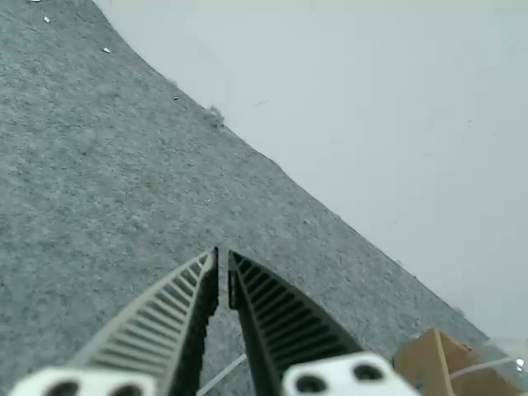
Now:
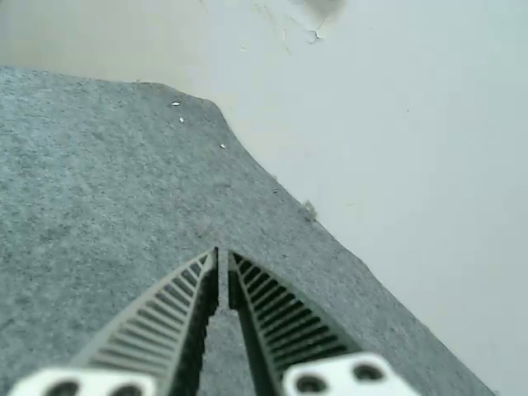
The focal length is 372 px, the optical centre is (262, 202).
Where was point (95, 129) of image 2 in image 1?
out of view
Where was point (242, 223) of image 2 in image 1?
[137, 135]
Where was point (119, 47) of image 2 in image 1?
out of view
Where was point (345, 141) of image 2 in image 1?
[249, 35]
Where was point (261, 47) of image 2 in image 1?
out of view
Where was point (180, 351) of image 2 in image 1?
on the gripper
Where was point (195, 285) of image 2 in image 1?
on the gripper
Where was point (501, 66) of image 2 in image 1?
out of view
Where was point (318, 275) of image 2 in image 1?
[228, 180]
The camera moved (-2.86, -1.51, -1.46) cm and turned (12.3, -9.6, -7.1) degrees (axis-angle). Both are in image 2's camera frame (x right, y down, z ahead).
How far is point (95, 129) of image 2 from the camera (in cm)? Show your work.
Match in image 1: out of view, so can't triangulate
Depth ≈ 32.4 cm
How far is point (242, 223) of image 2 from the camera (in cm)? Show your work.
Match in image 1: (137, 135)
Lens distortion: small
With the camera's turn undone = (137, 135) rotated by (-12.3, 9.6, 7.1) degrees = (209, 206)
Disparity in x = 209 − 242 = -33 px
Pixels from centre = 209 − 262 = -53 px
Depth = (focal length × move right − pixels from centre × move ahead) / disparity = (372 × (-2.86) − (-53) × (-1.46)) / (-33) = (-1063.92 − 77.38) / (-33) = -1141.3 / (-33) = 34.6 cm
